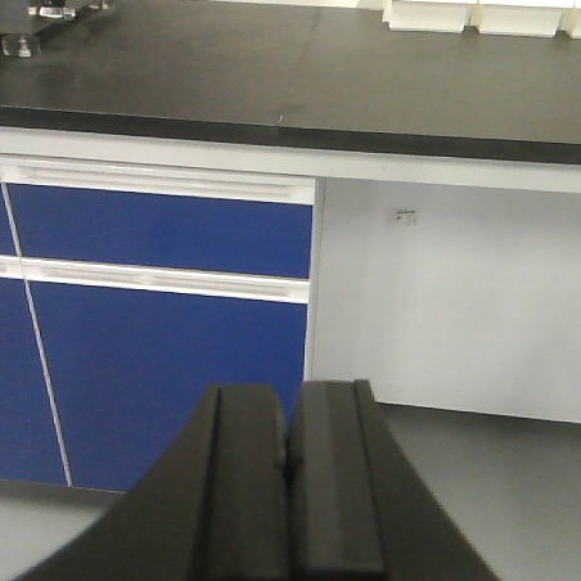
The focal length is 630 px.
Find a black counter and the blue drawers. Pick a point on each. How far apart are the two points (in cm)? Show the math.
Black counter: pixel (273, 80), depth ≈ 85.1 cm
Blue drawers: pixel (157, 235), depth ≈ 81.7 cm
Gap in the image plane ≈ 25.7 cm
Depth gap = 85.1 − 81.7 = 3.4 cm
Distance = √(gap in the image plane² + depth gap²) = √(25.7² + 3.4²) = 25.9 cm
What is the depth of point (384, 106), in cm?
77.4
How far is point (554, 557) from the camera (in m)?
1.050
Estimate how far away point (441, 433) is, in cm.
125.8
